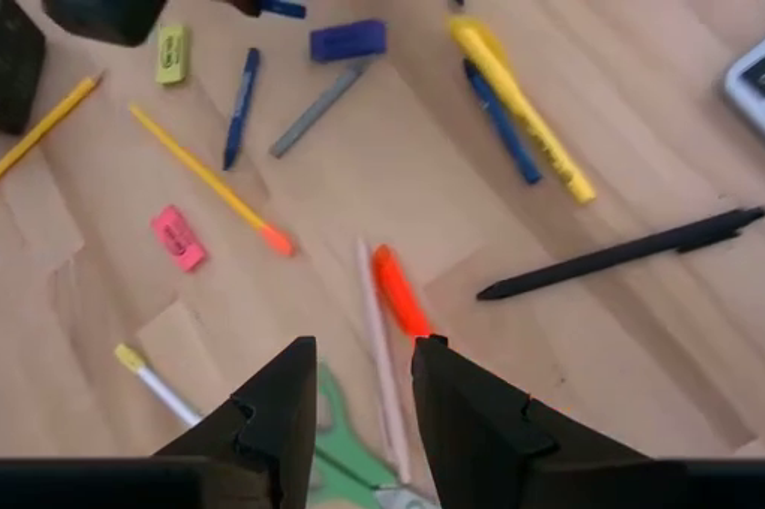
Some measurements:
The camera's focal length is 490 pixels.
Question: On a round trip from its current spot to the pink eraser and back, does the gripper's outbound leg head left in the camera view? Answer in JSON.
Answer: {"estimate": "yes"}

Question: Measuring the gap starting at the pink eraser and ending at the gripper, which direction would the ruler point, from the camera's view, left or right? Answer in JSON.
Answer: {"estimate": "right"}

